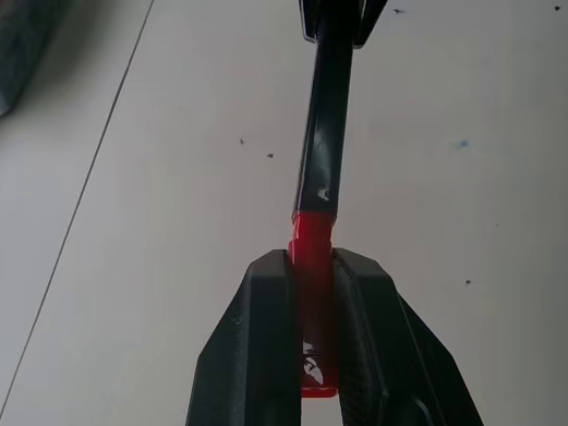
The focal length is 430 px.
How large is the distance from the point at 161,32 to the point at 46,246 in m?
0.149

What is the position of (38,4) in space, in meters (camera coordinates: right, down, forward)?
(-0.185, -0.158, 0.321)

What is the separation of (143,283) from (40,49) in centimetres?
24.3

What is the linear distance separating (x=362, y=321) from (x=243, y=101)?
6.41 inches

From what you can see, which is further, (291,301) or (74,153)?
(74,153)

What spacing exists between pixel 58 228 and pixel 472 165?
198 mm

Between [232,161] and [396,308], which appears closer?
[396,308]

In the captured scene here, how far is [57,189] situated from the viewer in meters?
0.237

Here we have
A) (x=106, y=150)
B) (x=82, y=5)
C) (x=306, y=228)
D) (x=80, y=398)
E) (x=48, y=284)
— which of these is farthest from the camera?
(x=82, y=5)

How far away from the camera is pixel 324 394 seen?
83 millimetres

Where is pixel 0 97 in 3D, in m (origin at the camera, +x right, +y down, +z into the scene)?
(-0.190, -0.078, 0.282)

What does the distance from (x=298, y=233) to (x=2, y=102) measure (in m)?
0.282

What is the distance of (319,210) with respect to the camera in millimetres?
95

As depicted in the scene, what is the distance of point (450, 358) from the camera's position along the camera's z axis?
0.216ft

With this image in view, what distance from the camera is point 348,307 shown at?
0.076 metres

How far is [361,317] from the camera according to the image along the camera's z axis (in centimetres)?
6.9

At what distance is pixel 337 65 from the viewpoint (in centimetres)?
10.5

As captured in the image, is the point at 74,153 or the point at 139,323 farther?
the point at 74,153

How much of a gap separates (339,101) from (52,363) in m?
0.164

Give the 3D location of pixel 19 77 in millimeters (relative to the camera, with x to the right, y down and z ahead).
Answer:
(-188, -96, 300)

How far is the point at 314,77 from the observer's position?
0.105 m

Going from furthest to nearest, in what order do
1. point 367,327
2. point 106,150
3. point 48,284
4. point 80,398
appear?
1. point 106,150
2. point 48,284
3. point 80,398
4. point 367,327

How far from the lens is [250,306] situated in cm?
7.1
